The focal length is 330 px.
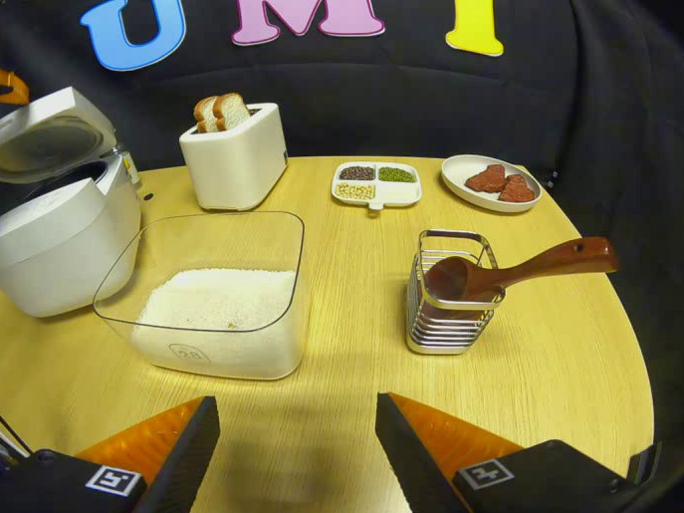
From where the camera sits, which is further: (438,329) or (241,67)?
(241,67)

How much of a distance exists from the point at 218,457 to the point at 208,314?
0.628 feet

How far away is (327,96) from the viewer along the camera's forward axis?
0.693 m

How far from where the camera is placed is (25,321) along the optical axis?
331mm

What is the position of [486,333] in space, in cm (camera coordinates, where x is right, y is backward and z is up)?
(17.0, -33.4, -9.8)

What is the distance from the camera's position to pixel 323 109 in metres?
0.718

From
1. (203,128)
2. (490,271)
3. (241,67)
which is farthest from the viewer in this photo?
(241,67)

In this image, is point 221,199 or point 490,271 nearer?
point 490,271

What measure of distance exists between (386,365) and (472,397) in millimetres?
100

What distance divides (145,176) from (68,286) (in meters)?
0.512

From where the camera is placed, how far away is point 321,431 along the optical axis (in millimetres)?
254

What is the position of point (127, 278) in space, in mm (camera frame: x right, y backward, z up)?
(-238, -299, -27)

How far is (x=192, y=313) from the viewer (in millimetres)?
350

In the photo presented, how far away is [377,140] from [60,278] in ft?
2.533

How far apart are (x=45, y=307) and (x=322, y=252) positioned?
1.398 ft

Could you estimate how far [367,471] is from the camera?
0.724 ft

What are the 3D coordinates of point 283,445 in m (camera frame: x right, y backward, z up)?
(-0.047, -0.241, -0.196)

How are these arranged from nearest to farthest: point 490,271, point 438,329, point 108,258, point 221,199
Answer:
point 490,271
point 438,329
point 108,258
point 221,199

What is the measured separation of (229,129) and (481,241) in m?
0.418

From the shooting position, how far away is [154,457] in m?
0.075

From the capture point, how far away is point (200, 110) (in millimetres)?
439

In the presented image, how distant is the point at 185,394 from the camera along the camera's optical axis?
0.907ft
